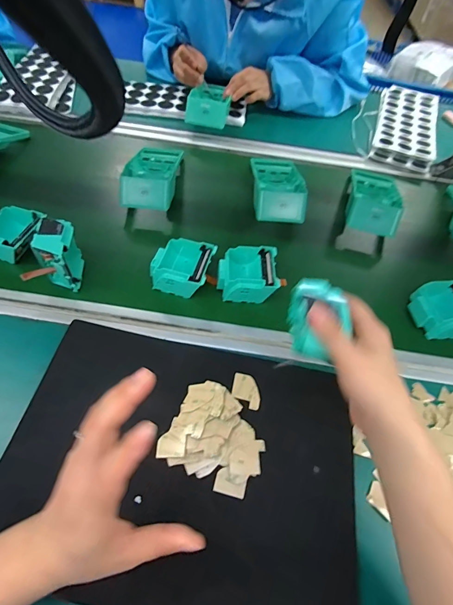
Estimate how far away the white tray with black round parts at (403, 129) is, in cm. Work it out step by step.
Endpoints: (416, 90), (399, 167)
Actual size ≈ 17.8 cm
Apparent size = √((416 - 399)² + (167 - 90)²) = 79 px
Focal length ≈ 350 px
Depth = focal length · actual size / apparent size = 350 · 17.8 / 79 = 78.9 cm
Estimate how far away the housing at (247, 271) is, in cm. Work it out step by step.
Endpoints: (217, 282), (286, 282)
Actual size ≈ 9.7 cm
Apparent size = 286 - 217 = 69 px
Depth = focal length · actual size / apparent size = 350 · 9.7 / 69 = 49.2 cm
